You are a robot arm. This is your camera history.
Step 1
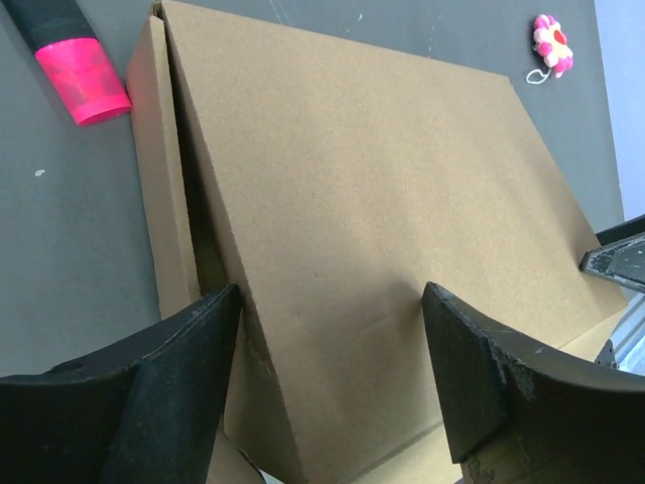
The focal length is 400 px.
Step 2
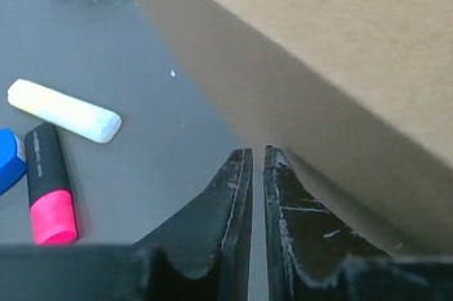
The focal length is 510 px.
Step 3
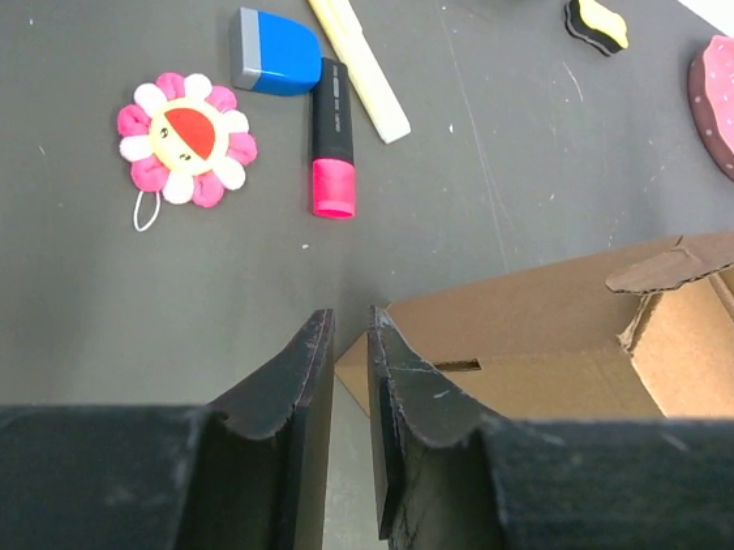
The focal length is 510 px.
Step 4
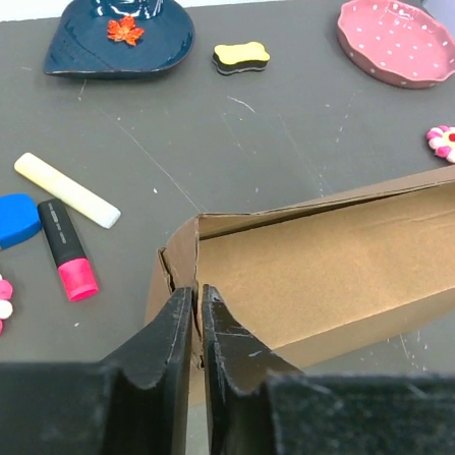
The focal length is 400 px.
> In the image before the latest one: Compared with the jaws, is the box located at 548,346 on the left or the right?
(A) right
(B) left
A
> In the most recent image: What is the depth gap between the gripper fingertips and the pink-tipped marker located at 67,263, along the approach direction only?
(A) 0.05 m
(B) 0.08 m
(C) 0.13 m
C
